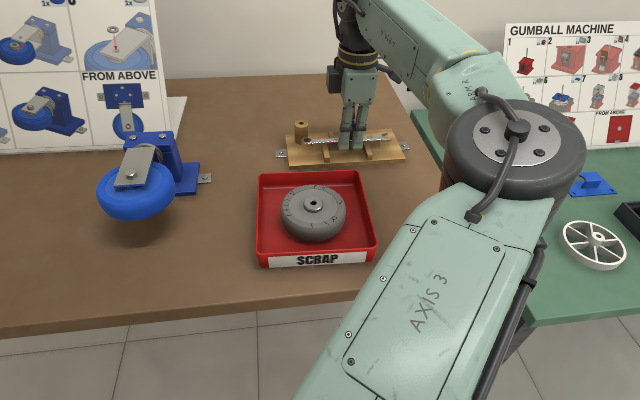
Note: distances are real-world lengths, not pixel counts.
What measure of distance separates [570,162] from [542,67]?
78.5 centimetres

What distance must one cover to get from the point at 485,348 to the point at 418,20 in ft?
1.113

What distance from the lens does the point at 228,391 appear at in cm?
118.9

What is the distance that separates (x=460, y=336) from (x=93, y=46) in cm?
74.0

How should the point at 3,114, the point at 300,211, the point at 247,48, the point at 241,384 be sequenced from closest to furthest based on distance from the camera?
the point at 300,211, the point at 3,114, the point at 247,48, the point at 241,384

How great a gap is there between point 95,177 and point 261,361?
0.870m

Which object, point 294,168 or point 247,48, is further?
point 247,48

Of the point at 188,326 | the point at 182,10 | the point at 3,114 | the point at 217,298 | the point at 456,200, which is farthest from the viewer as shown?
the point at 188,326

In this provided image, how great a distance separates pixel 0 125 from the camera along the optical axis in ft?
2.193

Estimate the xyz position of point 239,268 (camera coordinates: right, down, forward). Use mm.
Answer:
(-113, 96, 523)

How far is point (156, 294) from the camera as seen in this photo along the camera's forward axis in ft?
1.607

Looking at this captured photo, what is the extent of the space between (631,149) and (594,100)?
7.04 inches

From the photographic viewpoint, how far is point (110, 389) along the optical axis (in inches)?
46.55

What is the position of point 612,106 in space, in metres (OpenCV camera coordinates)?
(0.734, -0.234, 0.932)

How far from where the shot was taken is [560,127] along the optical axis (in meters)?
0.267

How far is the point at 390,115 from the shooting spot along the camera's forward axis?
0.823 meters

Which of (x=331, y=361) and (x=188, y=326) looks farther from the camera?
(x=188, y=326)

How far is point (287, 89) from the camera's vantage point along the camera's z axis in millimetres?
892

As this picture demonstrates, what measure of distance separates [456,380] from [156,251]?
464 millimetres

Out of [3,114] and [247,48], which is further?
[247,48]

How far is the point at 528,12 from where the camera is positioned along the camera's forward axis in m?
0.955

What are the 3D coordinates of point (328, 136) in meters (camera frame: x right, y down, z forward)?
(0.017, -0.127, 0.741)

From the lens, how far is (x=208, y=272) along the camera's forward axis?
0.516 meters
